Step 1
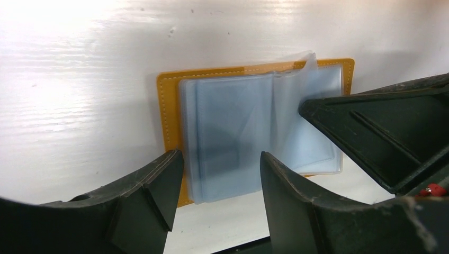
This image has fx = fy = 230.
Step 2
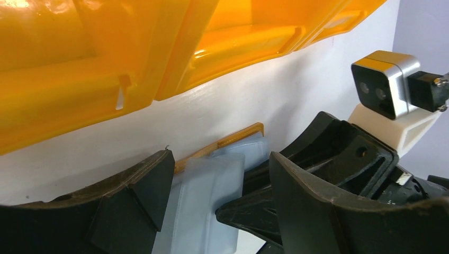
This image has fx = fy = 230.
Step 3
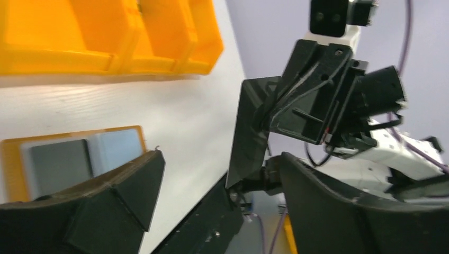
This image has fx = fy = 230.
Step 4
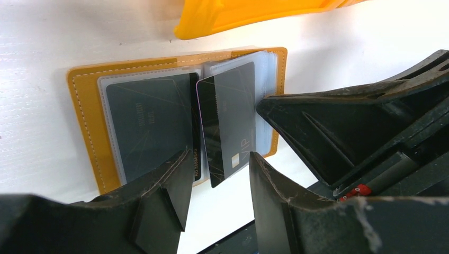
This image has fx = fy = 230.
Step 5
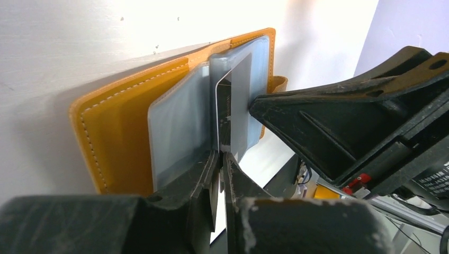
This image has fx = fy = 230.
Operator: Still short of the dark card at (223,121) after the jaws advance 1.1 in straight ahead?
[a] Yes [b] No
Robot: [b]
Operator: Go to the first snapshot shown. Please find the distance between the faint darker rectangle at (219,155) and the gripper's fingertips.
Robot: 0.6 in
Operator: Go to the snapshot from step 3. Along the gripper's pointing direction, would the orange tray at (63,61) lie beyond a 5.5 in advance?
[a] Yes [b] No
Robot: [b]
